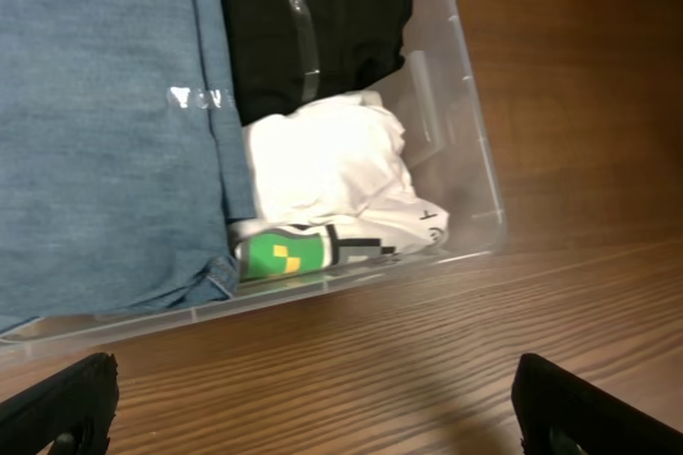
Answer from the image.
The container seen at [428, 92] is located 30.5 cm from the end effector's fingertips.
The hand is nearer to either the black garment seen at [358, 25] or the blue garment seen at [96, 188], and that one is the blue garment.
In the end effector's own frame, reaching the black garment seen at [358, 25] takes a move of 3.0 cm to the right, 7.4 cm up and 27.4 cm forward.
